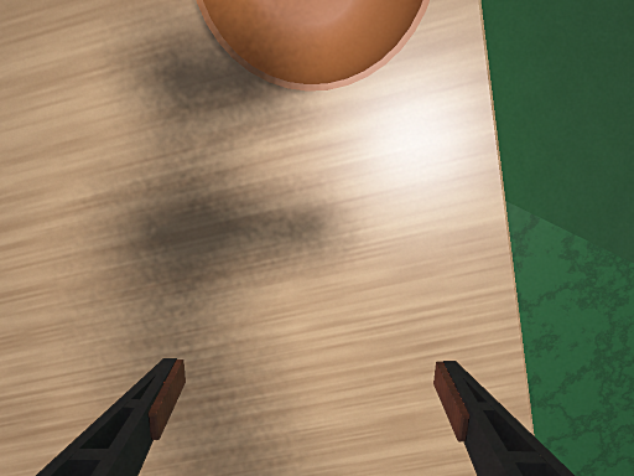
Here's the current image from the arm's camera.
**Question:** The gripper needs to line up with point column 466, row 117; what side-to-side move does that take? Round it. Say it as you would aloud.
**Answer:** right: nine centimetres

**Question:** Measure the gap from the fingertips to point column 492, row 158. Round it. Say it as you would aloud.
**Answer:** eighteen centimetres

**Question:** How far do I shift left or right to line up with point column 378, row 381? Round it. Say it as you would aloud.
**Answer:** right: four centimetres

